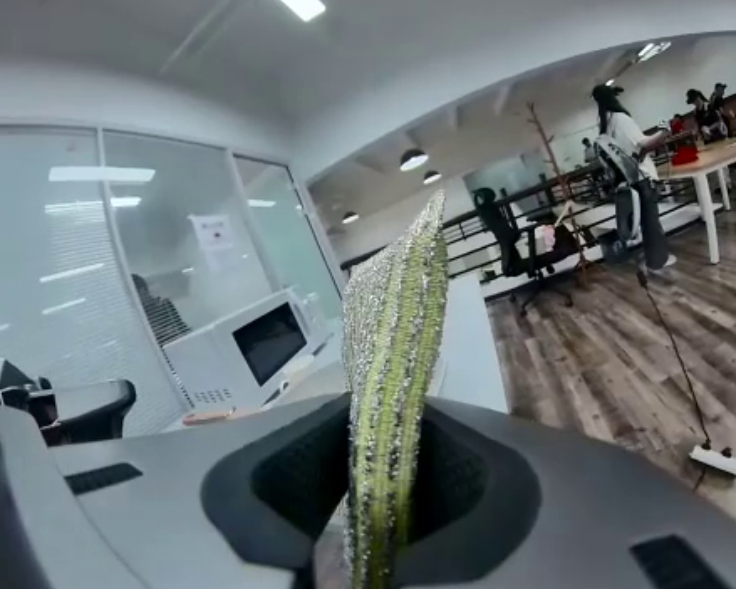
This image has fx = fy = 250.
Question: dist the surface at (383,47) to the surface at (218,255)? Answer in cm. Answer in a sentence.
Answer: The surface at (218,255) lies at a distance from the surface at (383,47) of about 268.0 centimetres.

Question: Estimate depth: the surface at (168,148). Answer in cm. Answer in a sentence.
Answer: The distance from the camera to the surface at (168,148) is 129.9 centimetres.

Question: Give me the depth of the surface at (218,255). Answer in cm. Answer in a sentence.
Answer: Looking through the camera, the surface at (218,255) is about 159.3 centimetres away.

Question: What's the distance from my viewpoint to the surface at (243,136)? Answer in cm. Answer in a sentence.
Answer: Along the camera's viewing axis, the surface at (243,136) is 198.1 centimetres out.

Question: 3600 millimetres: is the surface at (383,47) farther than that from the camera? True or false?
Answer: false

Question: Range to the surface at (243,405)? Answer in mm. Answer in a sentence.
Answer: The range from the camera to the surface at (243,405) is 604 millimetres.

